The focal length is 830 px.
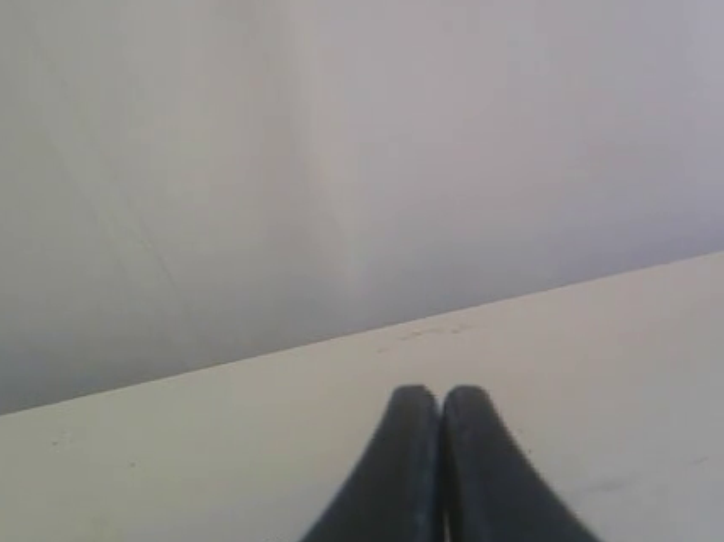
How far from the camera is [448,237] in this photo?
79.5 cm

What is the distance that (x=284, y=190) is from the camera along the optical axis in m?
0.810

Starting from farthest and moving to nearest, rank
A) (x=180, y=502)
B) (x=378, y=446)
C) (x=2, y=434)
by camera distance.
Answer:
1. (x=2, y=434)
2. (x=180, y=502)
3. (x=378, y=446)

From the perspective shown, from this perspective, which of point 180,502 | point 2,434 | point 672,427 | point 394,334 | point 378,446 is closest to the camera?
point 378,446

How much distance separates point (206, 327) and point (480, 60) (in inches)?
16.23

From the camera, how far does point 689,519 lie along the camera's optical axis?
0.449 metres

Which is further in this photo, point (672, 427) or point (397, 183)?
point (397, 183)

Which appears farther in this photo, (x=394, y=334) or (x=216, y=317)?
(x=216, y=317)

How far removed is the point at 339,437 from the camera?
0.634 m

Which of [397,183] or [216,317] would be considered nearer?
[397,183]

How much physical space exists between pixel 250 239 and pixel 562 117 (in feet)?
1.084

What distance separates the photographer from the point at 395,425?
0.338 feet

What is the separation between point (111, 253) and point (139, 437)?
0.226 metres

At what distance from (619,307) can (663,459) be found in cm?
18.5

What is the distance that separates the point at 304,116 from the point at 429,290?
21.0cm

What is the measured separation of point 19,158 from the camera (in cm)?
85.7

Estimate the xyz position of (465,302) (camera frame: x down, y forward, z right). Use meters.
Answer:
(0.031, 0.823, 0.102)

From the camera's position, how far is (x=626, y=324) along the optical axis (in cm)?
63.1

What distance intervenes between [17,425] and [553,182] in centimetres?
56.6

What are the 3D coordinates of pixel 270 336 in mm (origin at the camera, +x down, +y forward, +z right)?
(68, 896, -96)

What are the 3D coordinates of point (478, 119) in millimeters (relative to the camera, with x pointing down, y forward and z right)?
(-136, 734, 104)

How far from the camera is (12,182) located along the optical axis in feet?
2.862

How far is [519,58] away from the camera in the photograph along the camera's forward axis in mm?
701
